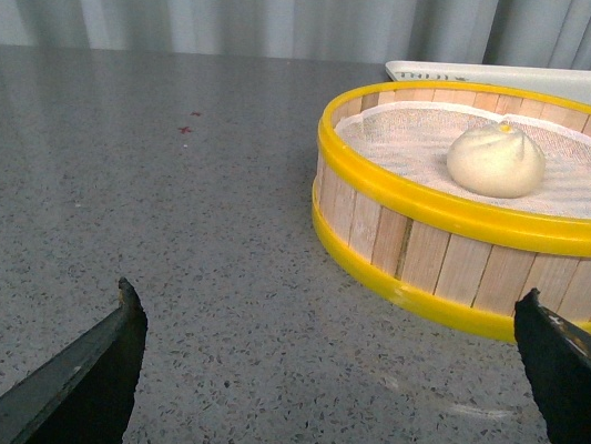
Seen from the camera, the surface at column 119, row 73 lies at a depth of 595 mm.
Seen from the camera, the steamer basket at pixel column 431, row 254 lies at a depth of 206 mm.
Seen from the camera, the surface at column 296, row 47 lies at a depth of 719 mm.
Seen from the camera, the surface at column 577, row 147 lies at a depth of 333 mm.
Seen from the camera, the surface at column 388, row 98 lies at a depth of 352 mm.
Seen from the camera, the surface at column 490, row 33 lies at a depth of 729 mm.
